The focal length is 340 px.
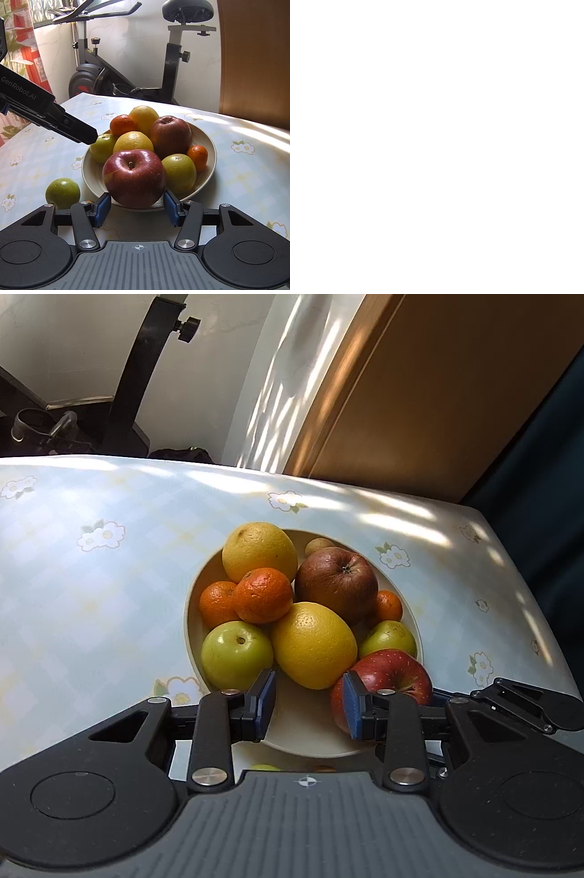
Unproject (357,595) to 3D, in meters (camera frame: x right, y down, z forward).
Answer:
(0.048, 0.007, 0.247)

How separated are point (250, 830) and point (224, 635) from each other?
164 mm

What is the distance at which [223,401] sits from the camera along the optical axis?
0.897 m

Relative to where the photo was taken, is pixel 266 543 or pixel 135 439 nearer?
pixel 266 543

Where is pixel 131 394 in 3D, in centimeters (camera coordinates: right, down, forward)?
(-32.5, -38.4, 53.9)

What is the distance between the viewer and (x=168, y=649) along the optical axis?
231mm

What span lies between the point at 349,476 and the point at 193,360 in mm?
659

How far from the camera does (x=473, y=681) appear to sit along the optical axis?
1.004ft

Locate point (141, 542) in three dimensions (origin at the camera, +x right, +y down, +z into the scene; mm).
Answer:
(-133, -40, 275)

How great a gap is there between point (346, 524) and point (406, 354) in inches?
8.77

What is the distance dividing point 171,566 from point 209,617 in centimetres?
7.5

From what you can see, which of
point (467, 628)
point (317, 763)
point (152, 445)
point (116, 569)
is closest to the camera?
point (317, 763)

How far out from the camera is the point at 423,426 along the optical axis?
0.403 meters

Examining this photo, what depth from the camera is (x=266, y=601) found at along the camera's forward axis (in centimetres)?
21.0

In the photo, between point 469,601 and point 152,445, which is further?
point 152,445

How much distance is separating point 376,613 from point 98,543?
0.810 ft

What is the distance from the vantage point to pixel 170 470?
34.3 centimetres

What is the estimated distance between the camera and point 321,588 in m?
0.246

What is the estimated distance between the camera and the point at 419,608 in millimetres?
340

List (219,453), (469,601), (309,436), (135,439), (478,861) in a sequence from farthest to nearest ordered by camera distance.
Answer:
(219,453)
(135,439)
(309,436)
(469,601)
(478,861)

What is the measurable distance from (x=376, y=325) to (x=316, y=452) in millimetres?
192

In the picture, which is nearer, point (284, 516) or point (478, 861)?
point (478, 861)

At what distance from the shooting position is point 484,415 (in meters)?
0.389
